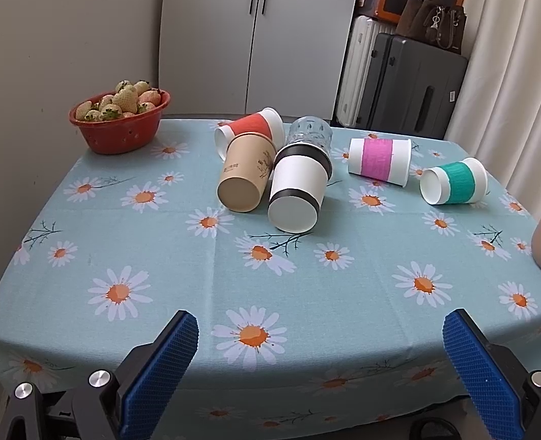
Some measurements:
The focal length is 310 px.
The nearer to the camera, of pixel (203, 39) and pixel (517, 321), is pixel (517, 321).
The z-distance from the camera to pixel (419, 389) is 31.2 cm.
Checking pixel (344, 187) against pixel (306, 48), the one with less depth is pixel (344, 187).
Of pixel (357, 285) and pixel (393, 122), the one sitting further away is pixel (393, 122).
